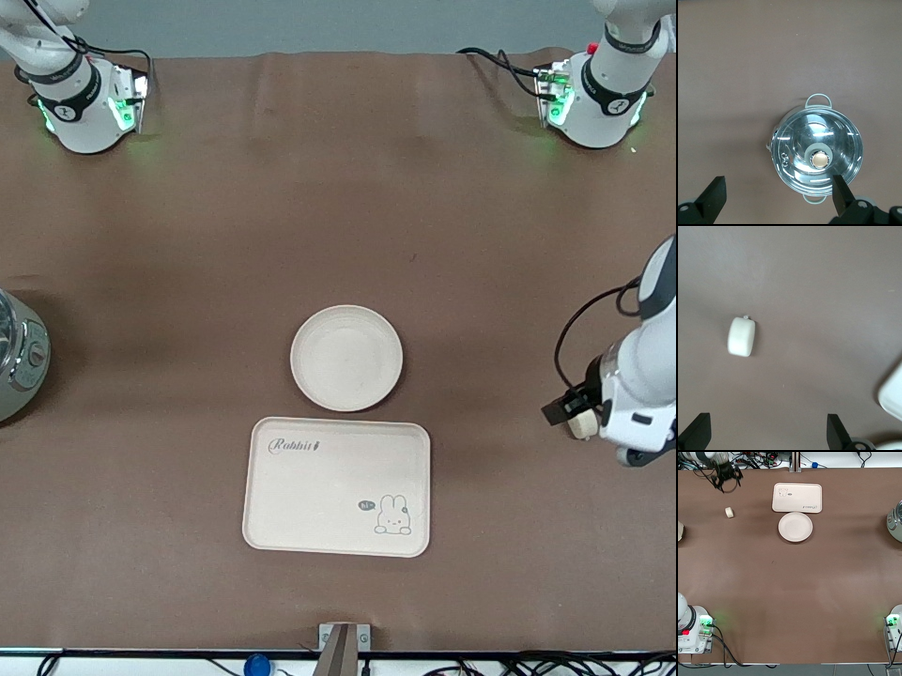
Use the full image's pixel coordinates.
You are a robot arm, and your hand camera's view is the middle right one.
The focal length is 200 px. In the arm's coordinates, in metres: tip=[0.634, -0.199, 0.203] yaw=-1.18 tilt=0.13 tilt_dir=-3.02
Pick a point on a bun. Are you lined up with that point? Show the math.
Bun: pixel (741, 336)
Spot straight below the gripper: (779, 362)
Error right in the image ≈ -0.056 m
Error up in the image ≈ 0.052 m
Image right, in the arm's axes = (cos(yaw), sin(yaw)) = (cos(-1.18), sin(-1.18)) = (0.381, -0.925)
Image up, in the arm's axes = (-sin(yaw), cos(yaw)) = (0.925, 0.381)
Move = error right * image right + error up * image up = -0.056 * (0.381, -0.925) + 0.052 * (0.925, 0.381) = (0.027, 0.072) m
Target = tip + move = (0.634, -0.199) + (0.027, 0.072) = (0.661, -0.127) m
Distance to move = sqrt(0.027^2 + 0.072^2) = 0.077 m
Lined up (within 0.02 m)? 0.077 >= 0.02, so no
